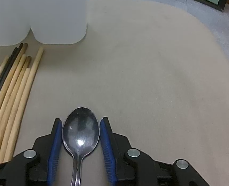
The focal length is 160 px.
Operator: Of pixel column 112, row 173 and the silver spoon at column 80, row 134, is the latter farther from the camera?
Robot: yep
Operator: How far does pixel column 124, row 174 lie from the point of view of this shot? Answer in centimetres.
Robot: 7.3 cm
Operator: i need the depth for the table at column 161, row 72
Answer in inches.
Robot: 6.3 in
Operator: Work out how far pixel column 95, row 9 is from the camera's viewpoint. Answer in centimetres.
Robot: 22.1 cm
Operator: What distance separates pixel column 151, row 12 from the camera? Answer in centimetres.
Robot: 22.8 cm
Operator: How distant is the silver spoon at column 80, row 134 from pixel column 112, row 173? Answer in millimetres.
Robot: 48 mm
